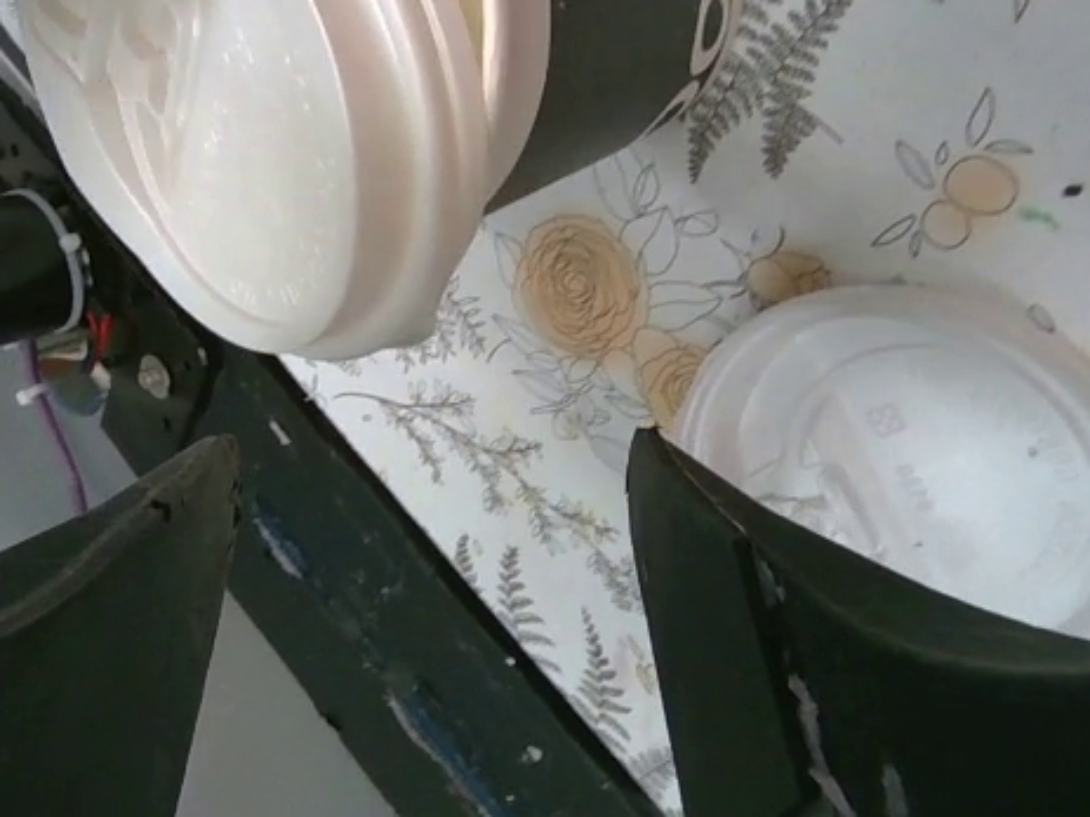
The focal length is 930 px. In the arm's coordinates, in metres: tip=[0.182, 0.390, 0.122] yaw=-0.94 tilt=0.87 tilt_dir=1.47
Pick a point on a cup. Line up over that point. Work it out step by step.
Cup: pixel (396, 24)
Where the gripper would land: (721, 309)
Gap right in the image ≈ 0.009 m (as if seen from straight overhead; perspective puts the point's pixel left of the landing spot)
Gap up in the image ≈ 0.067 m
Image right, in the arm's axes = (cos(yaw), sin(yaw)) = (cos(-0.94), sin(-0.94)) = (0.590, -0.808)
Image up, in the arm's axes = (-sin(yaw), cos(yaw)) = (0.808, 0.590)
Move = gap right × image right + gap up × image up = 0.009 × (0.590, -0.808) + 0.067 × (0.808, 0.590) = (0.059, 0.032) m
New position = tip + move = (0.182, 0.390) + (0.059, 0.032) = (0.241, 0.422) m
Length of the move = √(0.059² + 0.032²) = 0.067 m
Lined up to begin with (within 0.02 m)? 0.067 ≥ 0.02, so no
